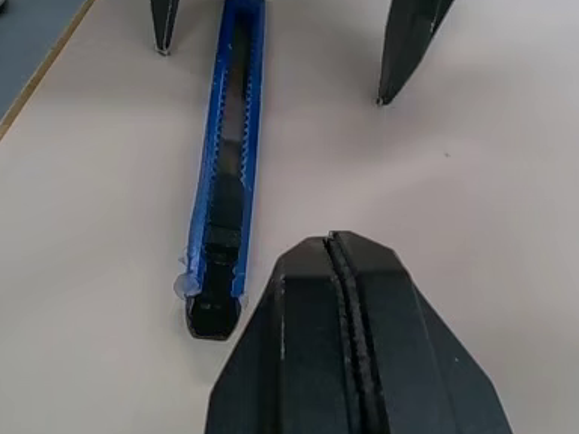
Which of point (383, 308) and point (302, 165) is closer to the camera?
point (383, 308)

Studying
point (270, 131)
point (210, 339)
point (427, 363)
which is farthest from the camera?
point (270, 131)

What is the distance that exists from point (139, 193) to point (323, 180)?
0.052 m

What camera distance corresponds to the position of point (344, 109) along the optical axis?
18.3cm

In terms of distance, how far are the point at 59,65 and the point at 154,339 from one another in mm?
83

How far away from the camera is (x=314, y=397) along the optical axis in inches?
2.42

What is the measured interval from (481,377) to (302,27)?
0.155 m

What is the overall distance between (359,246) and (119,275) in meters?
0.068

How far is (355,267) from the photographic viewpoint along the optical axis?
76 mm

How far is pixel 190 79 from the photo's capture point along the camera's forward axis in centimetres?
16.7

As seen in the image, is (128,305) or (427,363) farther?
(128,305)

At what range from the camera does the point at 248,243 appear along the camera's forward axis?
0.501 ft

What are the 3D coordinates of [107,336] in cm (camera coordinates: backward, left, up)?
(-12.4, 3.8, -2.5)

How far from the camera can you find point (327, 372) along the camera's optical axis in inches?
2.53

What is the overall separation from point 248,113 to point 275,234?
1.38 inches

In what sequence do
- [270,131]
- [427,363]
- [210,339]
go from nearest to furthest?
[427,363] → [210,339] → [270,131]

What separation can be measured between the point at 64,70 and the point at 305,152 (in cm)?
7.0

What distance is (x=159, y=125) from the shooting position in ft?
0.513

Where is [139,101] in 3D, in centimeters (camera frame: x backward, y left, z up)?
(-16.0, 4.0, 3.1)

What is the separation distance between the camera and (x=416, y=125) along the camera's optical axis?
18.4 centimetres

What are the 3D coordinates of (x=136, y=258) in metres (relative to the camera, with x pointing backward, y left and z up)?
(-0.134, 0.034, -0.009)

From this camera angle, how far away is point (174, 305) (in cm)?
13.0

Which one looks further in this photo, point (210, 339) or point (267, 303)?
point (210, 339)
